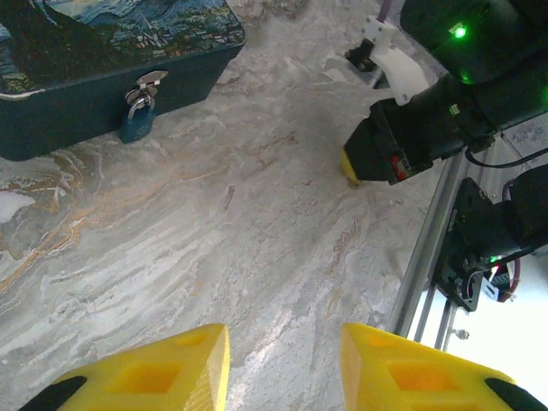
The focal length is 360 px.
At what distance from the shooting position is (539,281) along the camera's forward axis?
0.54 metres

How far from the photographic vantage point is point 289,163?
0.35m

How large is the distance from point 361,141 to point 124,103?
0.20m

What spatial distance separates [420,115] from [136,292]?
253 millimetres

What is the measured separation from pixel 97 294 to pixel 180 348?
0.574ft

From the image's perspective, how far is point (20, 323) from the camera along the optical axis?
7.81 inches

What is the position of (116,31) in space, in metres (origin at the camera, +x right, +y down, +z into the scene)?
(-0.092, -0.102, 0.208)

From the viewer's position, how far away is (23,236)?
0.700 ft

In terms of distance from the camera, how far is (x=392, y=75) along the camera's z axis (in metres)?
0.30

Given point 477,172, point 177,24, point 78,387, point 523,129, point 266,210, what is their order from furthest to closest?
point 523,129, point 477,172, point 266,210, point 177,24, point 78,387

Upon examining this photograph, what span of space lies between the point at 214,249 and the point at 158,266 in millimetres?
44

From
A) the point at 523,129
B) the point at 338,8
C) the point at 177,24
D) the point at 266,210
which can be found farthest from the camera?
the point at 523,129

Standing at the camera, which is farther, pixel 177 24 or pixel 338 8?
pixel 338 8

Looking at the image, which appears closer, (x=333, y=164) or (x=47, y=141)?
(x=47, y=141)

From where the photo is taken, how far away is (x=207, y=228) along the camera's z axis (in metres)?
0.28

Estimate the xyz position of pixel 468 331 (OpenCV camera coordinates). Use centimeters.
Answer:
(22.6, 14.6, 40.3)

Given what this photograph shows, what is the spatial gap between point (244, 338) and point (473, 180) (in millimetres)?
451

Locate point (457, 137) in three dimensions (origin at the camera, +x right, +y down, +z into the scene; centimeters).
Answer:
(14.3, -5.3, 27.2)

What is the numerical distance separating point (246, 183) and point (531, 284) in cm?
48.3

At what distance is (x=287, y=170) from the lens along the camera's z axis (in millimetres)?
343

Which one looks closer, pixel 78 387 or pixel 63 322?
pixel 78 387

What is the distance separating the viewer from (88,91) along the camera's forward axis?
19.8 centimetres

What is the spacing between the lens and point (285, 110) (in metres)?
0.37
